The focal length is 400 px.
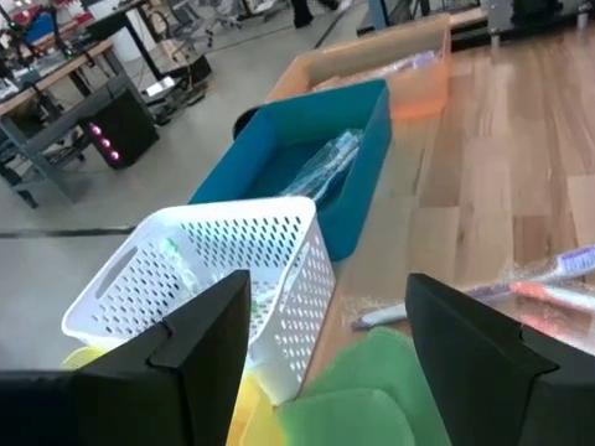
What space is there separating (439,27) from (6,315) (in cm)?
265.6

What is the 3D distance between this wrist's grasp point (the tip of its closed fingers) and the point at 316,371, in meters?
0.214

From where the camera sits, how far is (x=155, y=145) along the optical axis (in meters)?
3.530

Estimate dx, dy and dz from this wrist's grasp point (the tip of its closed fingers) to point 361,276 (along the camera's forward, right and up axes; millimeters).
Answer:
(250, 47, -28)

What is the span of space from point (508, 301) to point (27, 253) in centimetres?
326.8

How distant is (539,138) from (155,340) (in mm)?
450

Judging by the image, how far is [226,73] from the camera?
4483mm

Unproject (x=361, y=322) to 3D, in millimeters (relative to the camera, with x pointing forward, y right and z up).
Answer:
(316, 50, -79)

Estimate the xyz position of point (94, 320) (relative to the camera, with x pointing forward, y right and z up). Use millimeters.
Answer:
(343, -175, -84)

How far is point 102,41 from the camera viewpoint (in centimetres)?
344.3

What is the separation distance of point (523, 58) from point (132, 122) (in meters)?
3.354

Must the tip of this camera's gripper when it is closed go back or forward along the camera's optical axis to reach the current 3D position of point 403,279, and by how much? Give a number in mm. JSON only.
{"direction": "forward", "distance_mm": 229}

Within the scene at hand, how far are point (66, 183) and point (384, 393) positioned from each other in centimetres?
393.5

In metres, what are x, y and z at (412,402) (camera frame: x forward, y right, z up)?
(0.252, 0.073, -0.114)

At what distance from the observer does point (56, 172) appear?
10.596 feet

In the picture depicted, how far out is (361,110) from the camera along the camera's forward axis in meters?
0.524

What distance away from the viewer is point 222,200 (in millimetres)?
488

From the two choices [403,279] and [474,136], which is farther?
[474,136]

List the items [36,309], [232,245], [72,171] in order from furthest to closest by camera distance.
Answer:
[72,171] → [36,309] → [232,245]

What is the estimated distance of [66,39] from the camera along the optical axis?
3.482 m

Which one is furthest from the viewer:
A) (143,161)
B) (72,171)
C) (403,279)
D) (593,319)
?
(72,171)

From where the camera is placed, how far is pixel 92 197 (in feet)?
10.345

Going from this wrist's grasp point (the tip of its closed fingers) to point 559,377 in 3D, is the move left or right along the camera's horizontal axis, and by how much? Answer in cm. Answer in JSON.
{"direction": "right", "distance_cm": 2.7}

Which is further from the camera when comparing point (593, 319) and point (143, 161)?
point (143, 161)

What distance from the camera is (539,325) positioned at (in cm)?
25.9

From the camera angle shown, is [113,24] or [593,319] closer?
[593,319]

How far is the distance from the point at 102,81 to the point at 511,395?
417.9 cm
